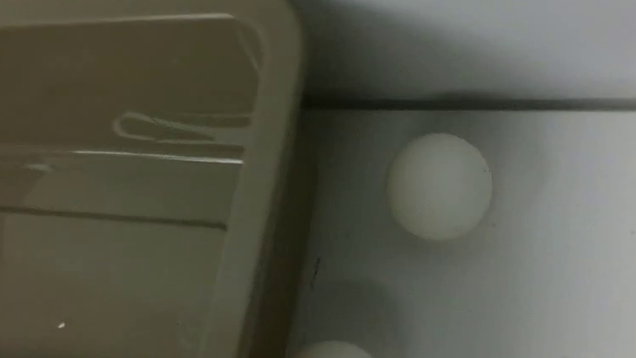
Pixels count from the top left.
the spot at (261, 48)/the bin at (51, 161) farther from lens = bin at (51, 161)
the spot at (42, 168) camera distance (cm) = 40.2
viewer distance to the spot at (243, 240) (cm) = 23.0
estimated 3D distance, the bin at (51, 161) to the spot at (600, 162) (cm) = 26.8
